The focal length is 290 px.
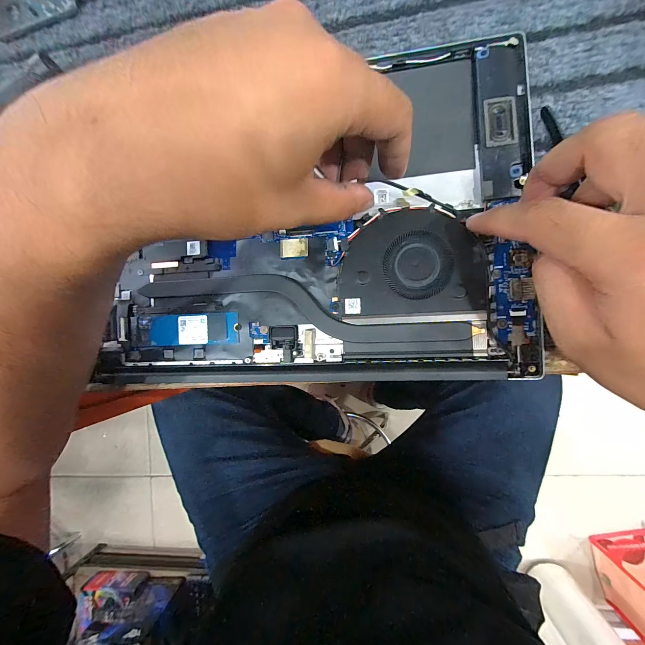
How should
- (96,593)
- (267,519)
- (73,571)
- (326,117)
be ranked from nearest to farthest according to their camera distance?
(326,117) → (267,519) → (96,593) → (73,571)

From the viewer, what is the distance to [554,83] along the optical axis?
184mm

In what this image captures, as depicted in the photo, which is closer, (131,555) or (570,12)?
(570,12)

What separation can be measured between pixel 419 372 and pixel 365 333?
0.042 metres

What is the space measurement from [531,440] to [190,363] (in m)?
0.462

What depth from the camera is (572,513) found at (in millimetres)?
903

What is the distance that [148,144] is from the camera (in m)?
0.083

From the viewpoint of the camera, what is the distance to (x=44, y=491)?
0.629ft

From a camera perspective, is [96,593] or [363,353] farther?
[96,593]

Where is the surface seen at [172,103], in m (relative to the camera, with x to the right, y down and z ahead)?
(-0.043, -0.063, 0.083)

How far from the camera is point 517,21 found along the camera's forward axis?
18.7 centimetres

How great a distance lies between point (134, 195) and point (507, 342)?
0.198 m

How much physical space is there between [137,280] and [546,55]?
12.34 inches

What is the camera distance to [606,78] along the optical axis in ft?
0.587

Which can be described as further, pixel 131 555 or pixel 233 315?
pixel 131 555

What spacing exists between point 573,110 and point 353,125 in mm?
180

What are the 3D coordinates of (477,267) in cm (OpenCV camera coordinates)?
(9.5, -3.4, 17.6)

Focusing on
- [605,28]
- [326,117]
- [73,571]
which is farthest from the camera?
[73,571]

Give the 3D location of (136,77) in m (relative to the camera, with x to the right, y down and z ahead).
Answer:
(-0.053, -0.070, 0.083)

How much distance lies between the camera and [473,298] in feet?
0.577

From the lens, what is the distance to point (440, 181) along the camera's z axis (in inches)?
7.30

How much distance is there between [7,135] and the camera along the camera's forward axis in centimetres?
8.1

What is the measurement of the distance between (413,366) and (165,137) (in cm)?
16.6
